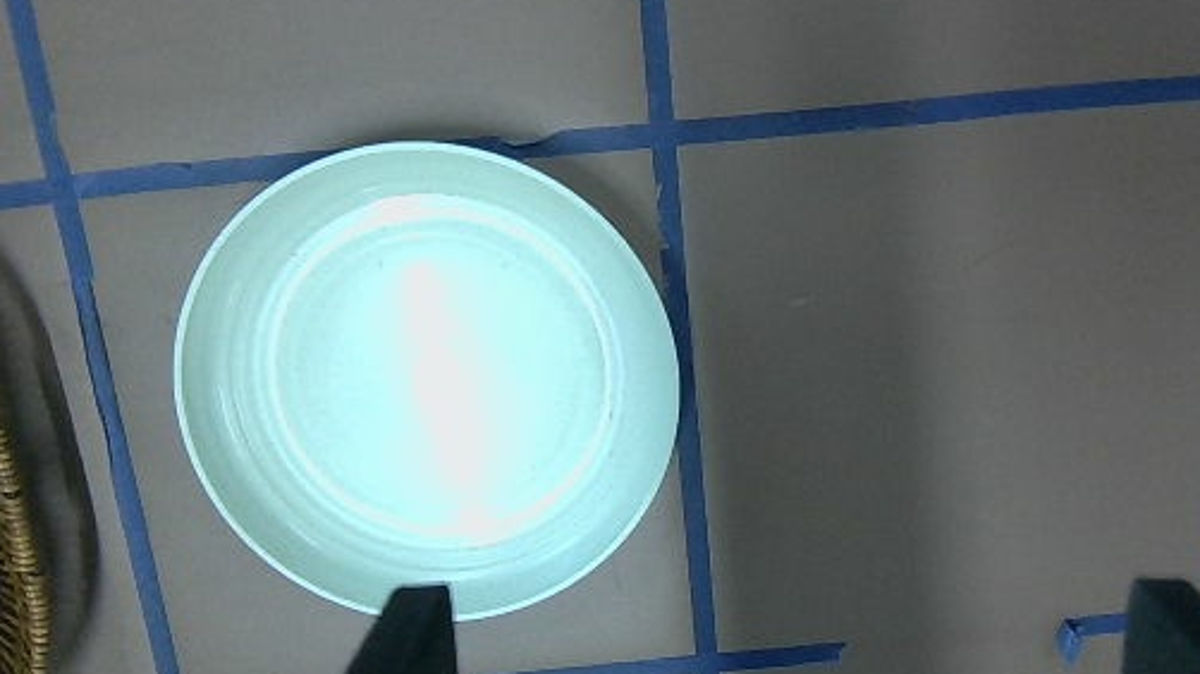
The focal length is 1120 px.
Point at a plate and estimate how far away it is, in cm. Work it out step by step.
Position in the image: (426, 364)
Opposite edges: (175, 381), (677, 381)
Size in pixels = 677 - 175 = 502 px
Physical size ≈ 19.8 cm
Distance = focal length · physical size / size in pixels = 1120 · 19.8 / 502 = 44.2 cm
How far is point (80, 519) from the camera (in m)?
0.48
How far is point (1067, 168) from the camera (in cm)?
45.6
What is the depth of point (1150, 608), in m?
0.14
